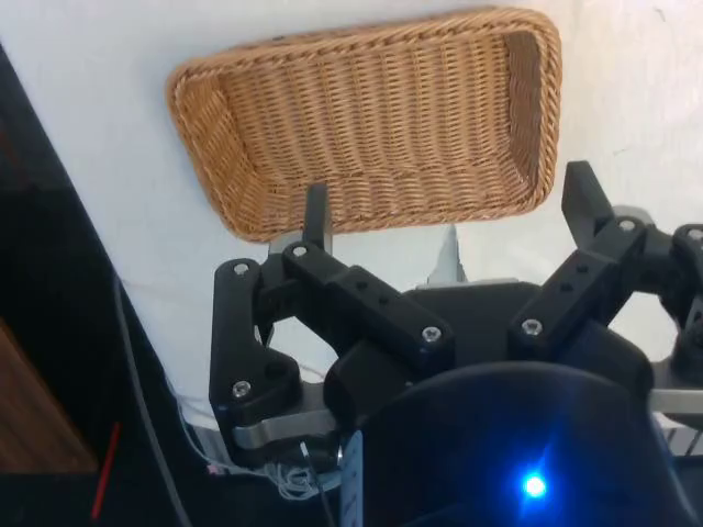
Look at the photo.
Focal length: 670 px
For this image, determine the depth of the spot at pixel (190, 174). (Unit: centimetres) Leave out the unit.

64.6

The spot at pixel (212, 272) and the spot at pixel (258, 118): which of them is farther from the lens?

spot at pixel (212, 272)

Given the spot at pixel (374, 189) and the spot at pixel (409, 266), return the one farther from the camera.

spot at pixel (409, 266)

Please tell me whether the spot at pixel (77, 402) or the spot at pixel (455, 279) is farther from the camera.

spot at pixel (77, 402)

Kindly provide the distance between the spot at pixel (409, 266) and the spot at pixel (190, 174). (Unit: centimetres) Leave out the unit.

25.2

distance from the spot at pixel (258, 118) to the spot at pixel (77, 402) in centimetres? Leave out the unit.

72.9

